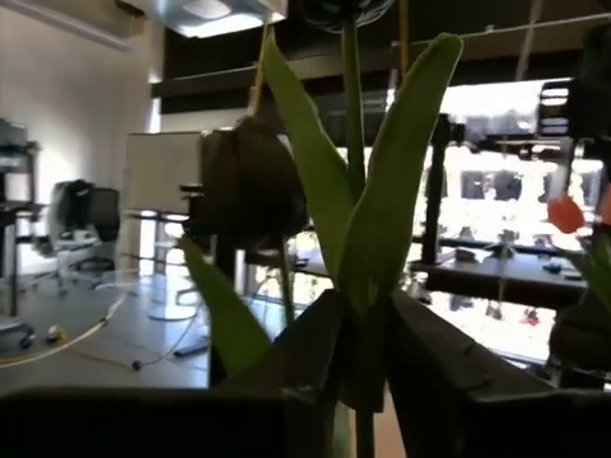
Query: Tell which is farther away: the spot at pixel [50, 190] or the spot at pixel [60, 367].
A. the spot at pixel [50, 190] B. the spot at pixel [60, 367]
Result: A.
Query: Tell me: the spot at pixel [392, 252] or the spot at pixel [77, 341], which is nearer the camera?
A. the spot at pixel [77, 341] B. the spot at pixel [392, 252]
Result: B.
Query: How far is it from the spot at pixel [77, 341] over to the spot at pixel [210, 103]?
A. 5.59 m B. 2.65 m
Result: B.
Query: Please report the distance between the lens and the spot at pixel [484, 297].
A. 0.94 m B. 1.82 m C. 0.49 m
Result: A.
